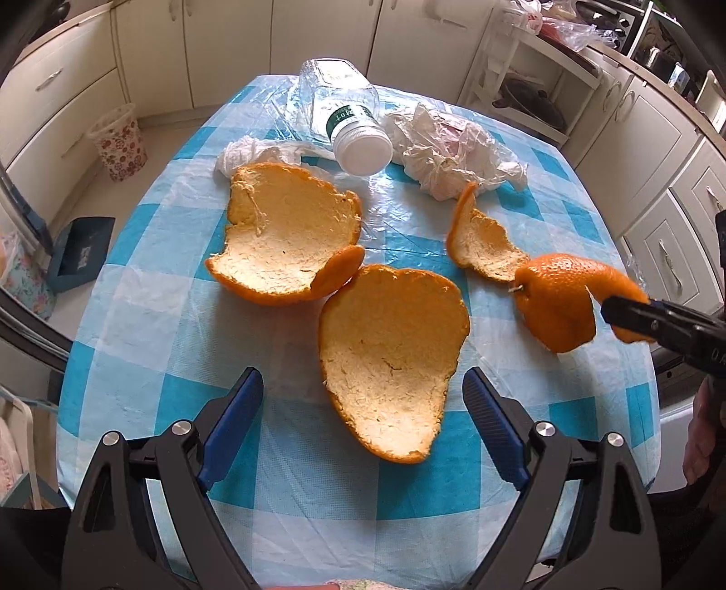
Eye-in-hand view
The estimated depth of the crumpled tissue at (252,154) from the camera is 172 millimeters.
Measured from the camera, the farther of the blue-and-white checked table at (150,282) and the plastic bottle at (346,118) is the plastic bottle.
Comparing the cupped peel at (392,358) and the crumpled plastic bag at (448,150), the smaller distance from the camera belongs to the cupped peel.
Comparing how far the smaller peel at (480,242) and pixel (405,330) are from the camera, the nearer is pixel (405,330).
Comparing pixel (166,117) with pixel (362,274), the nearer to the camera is pixel (362,274).
